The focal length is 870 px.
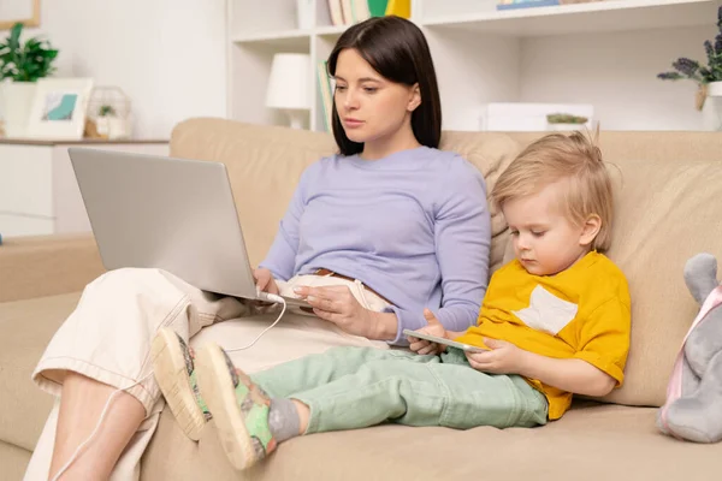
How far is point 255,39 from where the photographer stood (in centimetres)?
280

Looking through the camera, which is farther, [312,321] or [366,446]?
[312,321]

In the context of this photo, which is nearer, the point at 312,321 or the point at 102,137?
the point at 312,321

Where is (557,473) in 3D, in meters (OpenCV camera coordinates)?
(0.22, 0.26, 0.98)

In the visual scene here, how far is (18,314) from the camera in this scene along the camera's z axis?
1838mm

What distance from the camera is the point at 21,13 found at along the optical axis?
3928mm

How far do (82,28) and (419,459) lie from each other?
315 cm

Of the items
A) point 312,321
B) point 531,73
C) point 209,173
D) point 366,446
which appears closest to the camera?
point 366,446

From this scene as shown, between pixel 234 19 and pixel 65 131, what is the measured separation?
851 mm

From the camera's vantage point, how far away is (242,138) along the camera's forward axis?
216 centimetres

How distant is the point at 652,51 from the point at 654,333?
1201 mm

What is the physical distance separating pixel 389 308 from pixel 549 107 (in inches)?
37.1

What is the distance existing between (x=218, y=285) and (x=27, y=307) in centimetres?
72

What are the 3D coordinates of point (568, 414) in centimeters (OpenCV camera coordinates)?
(32, 27, 133)

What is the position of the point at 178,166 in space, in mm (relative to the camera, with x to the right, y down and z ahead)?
(-271, -110, 1295)

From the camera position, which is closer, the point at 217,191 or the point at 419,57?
the point at 217,191

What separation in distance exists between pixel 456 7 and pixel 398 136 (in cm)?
79

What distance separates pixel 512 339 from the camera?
4.33 ft

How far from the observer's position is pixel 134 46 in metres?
3.48

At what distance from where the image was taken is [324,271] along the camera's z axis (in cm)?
163

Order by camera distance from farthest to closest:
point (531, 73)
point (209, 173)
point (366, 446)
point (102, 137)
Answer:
point (102, 137) → point (531, 73) → point (209, 173) → point (366, 446)

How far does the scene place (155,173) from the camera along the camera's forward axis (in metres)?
1.34

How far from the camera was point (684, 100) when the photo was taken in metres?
2.23
